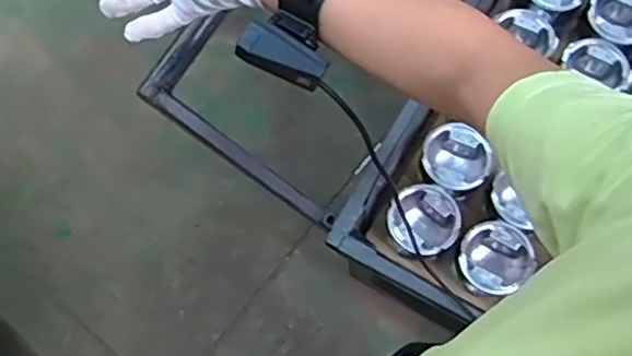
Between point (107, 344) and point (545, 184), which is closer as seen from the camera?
point (545, 184)

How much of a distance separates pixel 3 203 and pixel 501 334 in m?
1.536

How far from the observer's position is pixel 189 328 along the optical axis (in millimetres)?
1457

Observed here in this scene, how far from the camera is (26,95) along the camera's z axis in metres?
1.634

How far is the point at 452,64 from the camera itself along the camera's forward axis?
16.86 inches

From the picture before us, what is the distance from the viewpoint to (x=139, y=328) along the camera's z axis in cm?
145.1

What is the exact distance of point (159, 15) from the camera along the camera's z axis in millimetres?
551

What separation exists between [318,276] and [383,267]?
63.4 cm

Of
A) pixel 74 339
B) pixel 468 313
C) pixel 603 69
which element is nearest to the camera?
pixel 468 313

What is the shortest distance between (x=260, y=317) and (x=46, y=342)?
0.498 m

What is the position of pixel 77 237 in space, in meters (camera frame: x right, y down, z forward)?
(-0.581, 0.145, 1.500)

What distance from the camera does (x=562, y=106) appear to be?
0.327 metres

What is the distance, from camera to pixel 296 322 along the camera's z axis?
56.09 inches

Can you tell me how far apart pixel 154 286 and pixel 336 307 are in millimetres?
443

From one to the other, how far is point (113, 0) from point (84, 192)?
42.58 inches

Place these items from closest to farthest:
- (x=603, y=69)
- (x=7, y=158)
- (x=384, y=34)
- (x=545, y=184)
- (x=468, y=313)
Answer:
(x=545, y=184) → (x=384, y=34) → (x=468, y=313) → (x=603, y=69) → (x=7, y=158)

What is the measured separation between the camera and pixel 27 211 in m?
1.538

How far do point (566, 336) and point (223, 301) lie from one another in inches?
50.73

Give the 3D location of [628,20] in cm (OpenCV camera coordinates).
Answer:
(47.8, -24.2, 94.4)

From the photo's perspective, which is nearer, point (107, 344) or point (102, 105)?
point (107, 344)

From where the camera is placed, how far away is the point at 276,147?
1.447m

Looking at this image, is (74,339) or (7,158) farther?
(7,158)

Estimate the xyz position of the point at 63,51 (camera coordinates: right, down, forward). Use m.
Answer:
(-0.678, -0.340, 1.658)
